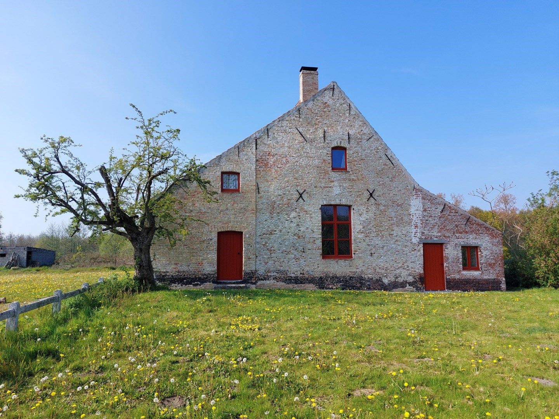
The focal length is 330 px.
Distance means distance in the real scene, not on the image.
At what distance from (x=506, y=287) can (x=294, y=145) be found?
12.1 metres

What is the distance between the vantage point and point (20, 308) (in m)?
5.91

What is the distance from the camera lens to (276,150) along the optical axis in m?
14.1

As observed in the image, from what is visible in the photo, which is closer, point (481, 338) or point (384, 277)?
point (481, 338)

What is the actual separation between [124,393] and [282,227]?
9782mm

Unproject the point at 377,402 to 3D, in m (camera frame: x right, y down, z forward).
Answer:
(1.18, 2.31, 3.94)

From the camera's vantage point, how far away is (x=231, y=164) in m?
13.6

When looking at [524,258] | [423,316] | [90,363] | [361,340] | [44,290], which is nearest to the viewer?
[90,363]

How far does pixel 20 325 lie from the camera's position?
6.31 meters

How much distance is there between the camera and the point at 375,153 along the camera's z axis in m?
14.6

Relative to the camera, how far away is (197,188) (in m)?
13.3

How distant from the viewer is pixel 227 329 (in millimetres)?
6723

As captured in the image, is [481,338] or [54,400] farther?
[481,338]

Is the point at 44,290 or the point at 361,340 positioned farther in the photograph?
the point at 44,290

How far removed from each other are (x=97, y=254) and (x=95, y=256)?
0.51 m

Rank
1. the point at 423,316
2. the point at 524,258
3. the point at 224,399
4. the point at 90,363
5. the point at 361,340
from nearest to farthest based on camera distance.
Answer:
1. the point at 224,399
2. the point at 90,363
3. the point at 361,340
4. the point at 423,316
5. the point at 524,258

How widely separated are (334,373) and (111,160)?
944 centimetres

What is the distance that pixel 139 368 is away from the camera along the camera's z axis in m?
4.70

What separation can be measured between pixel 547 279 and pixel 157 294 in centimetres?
1628

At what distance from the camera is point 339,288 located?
13469 mm

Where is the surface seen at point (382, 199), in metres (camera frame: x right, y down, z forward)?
(4.48, -0.41, 14.31)

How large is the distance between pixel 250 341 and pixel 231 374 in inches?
51.2

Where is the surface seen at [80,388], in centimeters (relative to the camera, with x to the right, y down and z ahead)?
(-258, 232, 425)
